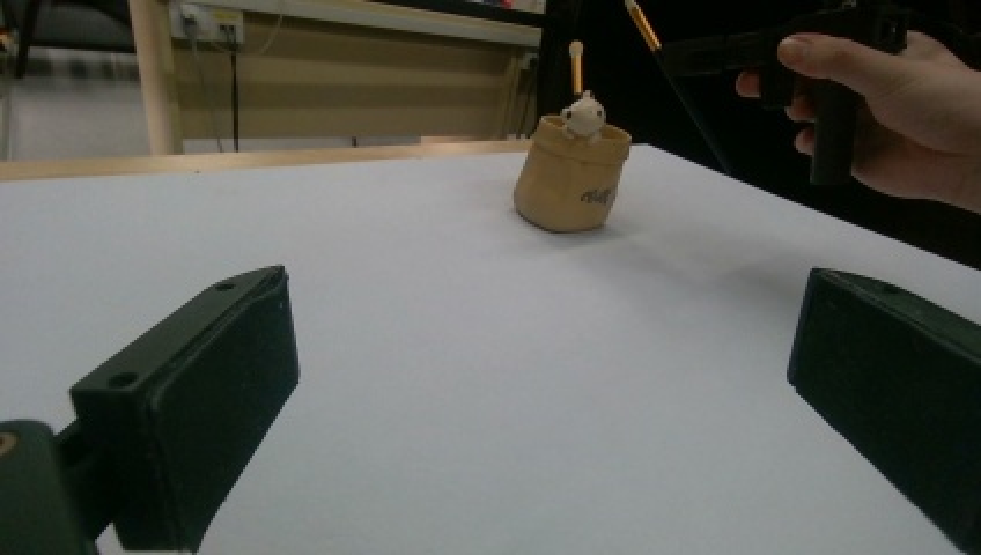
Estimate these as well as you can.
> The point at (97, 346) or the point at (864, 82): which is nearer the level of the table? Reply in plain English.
The point at (97, 346) is lower.
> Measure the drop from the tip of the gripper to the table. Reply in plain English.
I'd estimate 10.4 centimetres.
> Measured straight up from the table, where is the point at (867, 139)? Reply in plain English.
Its height is 11.7 centimetres.
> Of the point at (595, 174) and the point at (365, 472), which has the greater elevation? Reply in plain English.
It's the point at (595, 174).
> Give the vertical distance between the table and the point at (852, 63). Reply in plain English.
It's 15.9 centimetres up.
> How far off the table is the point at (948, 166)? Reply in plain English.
Its height is 11.7 centimetres.
